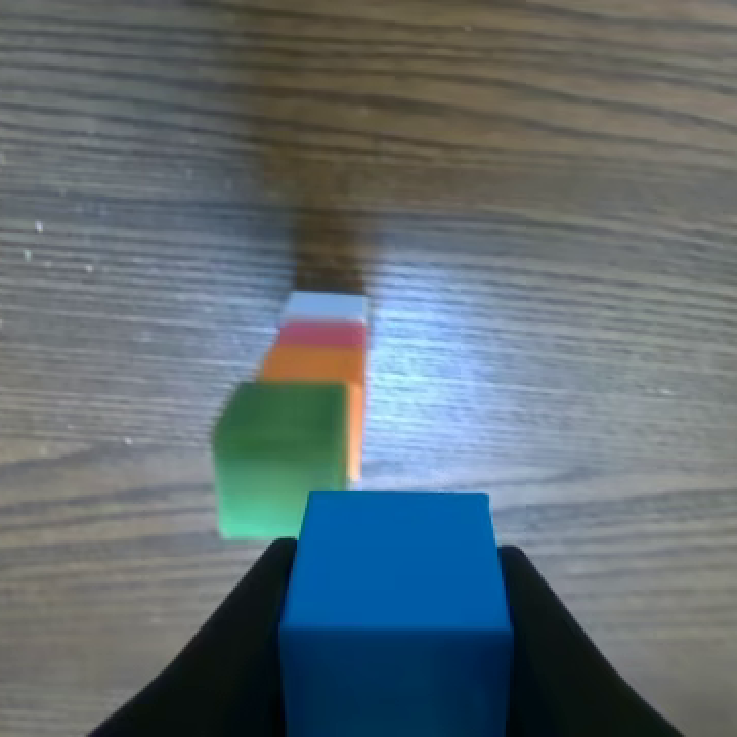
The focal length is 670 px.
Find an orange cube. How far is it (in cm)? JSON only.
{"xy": [297, 361], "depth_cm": 17.5}
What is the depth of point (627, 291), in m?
0.229
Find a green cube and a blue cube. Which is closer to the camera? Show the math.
Green cube: at (279, 432), depth ≈ 14.2 cm
Blue cube: at (398, 631), depth ≈ 7.5 cm
Depths: 7.5 < 14.2
Answer: blue cube
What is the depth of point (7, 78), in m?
0.206
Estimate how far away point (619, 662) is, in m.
0.286
